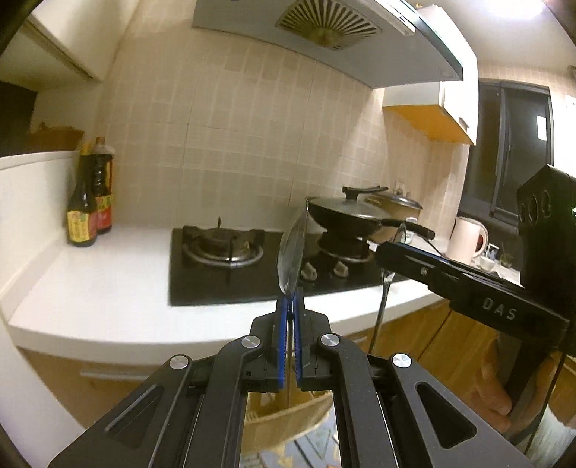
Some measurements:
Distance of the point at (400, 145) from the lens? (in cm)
114.2 centimeters
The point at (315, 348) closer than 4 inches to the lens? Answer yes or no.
yes
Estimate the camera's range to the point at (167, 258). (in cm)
50.7 centimeters
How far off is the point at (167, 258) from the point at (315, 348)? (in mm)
528 millimeters
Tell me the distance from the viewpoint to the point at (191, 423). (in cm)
4.7 centimeters
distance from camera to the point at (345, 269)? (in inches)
22.1 inches
